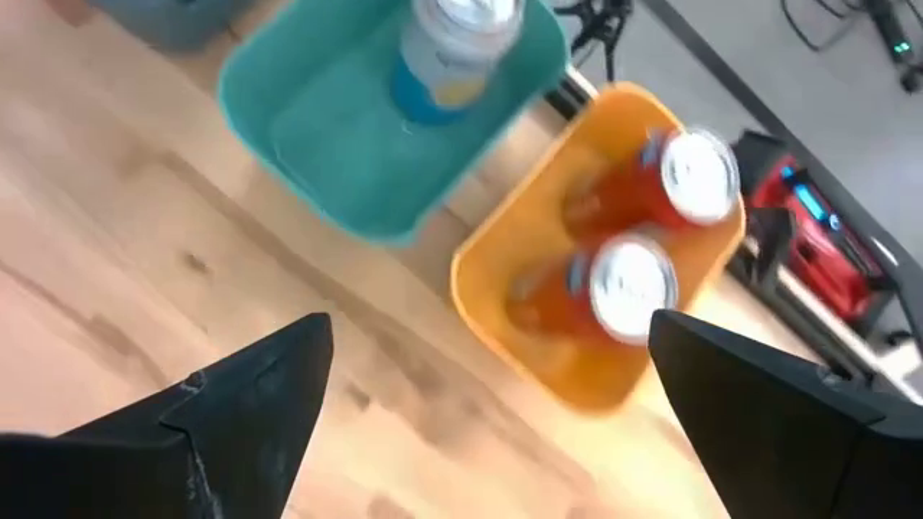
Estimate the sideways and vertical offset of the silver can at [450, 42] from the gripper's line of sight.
0.02 m to the left and 0.08 m up.

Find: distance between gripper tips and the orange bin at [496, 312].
Something like 0.25 m.

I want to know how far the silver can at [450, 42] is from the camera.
The silver can at [450, 42] sits about 0.26 m away.

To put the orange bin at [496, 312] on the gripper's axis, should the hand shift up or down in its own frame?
In the tool frame, the vertical direction toward the orange bin at [496, 312] is down.

